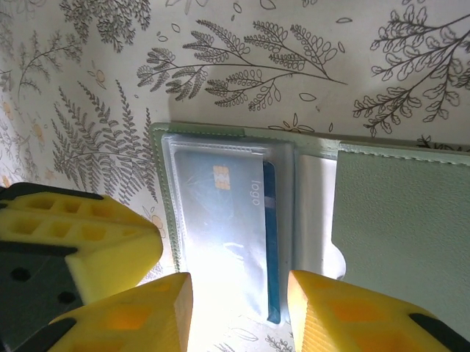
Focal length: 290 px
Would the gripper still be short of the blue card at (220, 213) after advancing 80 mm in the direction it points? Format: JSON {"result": false}
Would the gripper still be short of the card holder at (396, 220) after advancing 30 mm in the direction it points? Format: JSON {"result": false}
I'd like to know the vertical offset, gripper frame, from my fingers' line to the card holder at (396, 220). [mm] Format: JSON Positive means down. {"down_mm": -12}
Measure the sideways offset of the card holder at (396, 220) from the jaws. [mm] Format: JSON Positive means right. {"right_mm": 58}
